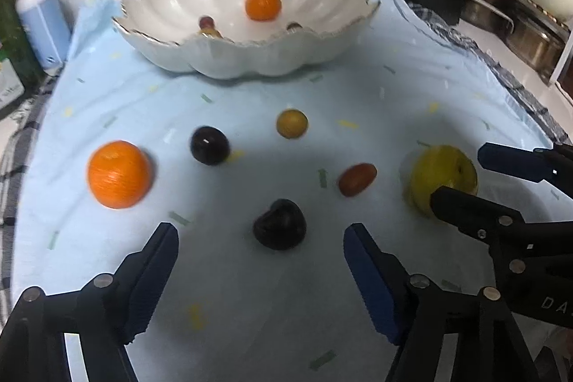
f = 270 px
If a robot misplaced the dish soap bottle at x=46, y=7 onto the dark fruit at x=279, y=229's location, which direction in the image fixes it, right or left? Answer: Left.
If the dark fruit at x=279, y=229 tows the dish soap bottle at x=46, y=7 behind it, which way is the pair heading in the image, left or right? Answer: Right.
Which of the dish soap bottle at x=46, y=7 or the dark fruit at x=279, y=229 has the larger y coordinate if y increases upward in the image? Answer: The dish soap bottle.
